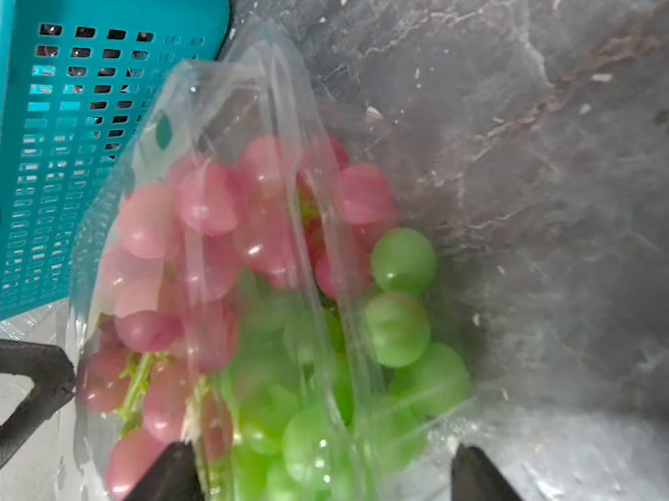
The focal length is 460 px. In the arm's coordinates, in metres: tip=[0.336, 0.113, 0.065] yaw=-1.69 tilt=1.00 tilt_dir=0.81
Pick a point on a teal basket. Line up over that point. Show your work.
Teal basket: at (102, 2)
Spot straight below the gripper: (488, 404)
Offset right in the image ≈ -0.131 m
Offset up in the image ≈ 0.136 m
Image right, in the arm's axes = (cos(yaw), sin(yaw)) = (cos(-1.69), sin(-1.69)) = (-0.119, -0.993)
Image up, in the arm's axes = (-sin(yaw), cos(yaw)) = (0.993, -0.119)
Move = offset right · image right + offset up · image up = -0.131 · (-0.119, -0.993) + 0.136 · (0.993, -0.119) = (0.151, 0.114) m
New position = tip + move = (0.336, 0.113) + (0.151, 0.114) = (0.487, 0.227) m
Distance to move = √(0.151² + 0.114²) = 0.189 m
Already lined up (within 0.02 m)? 0.189 ≥ 0.02, so no
